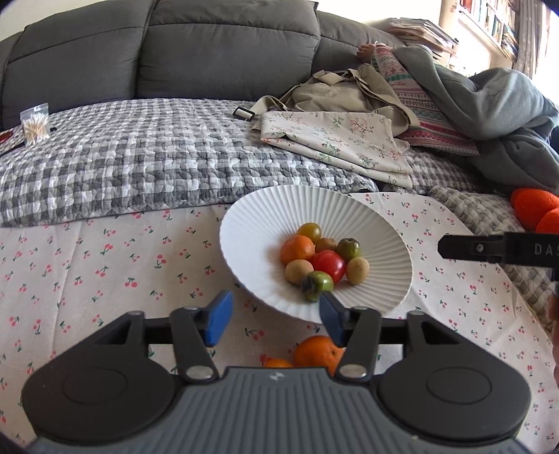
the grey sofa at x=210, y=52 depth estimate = 25 in
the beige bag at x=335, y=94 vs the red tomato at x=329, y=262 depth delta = 14 in
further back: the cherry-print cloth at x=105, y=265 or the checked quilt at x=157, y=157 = the checked quilt
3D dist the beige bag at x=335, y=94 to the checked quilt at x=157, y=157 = 20 in
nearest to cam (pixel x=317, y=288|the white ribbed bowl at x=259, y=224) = pixel x=317, y=288
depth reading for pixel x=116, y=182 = 12 in
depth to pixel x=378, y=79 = 24 in
